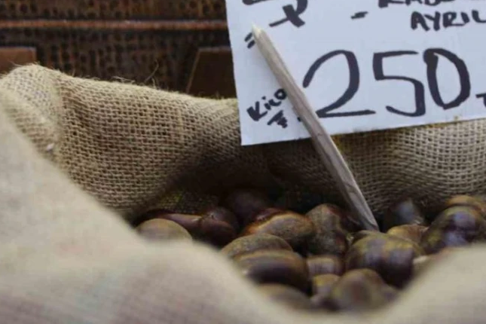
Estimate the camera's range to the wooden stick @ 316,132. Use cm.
Around 67.3 cm.
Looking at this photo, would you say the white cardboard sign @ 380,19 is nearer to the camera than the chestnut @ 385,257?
Nope.
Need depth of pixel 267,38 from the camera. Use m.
About 0.686 m from the camera.
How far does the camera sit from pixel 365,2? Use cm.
70.5 cm.
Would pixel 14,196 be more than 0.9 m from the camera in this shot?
Nope.
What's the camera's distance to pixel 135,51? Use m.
0.810 m.
